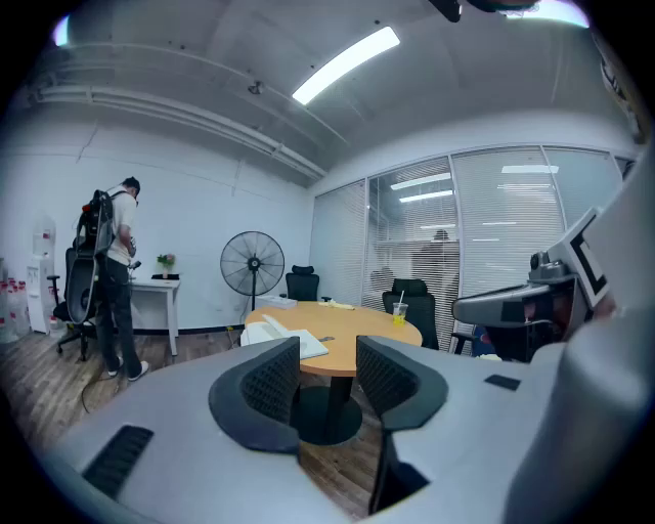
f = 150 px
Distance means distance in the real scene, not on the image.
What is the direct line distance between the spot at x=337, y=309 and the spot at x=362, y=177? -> ~1.843 m
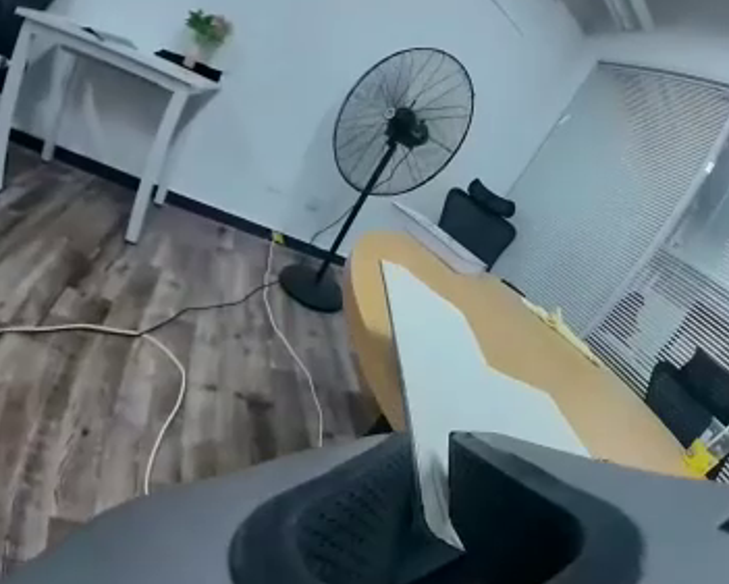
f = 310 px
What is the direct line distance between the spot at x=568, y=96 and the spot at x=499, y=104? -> ~0.541 m
